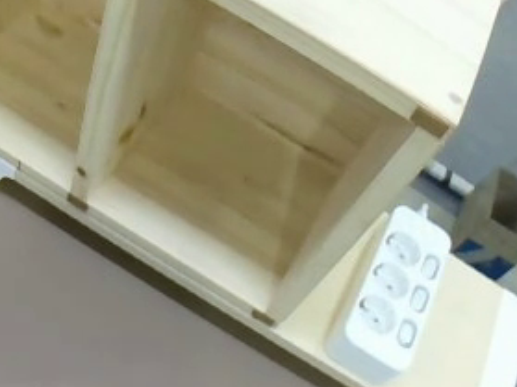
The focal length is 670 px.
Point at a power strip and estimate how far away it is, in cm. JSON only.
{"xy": [395, 289], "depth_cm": 60.7}
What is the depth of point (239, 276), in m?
0.583
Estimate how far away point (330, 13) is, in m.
0.364
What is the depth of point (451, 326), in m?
0.665
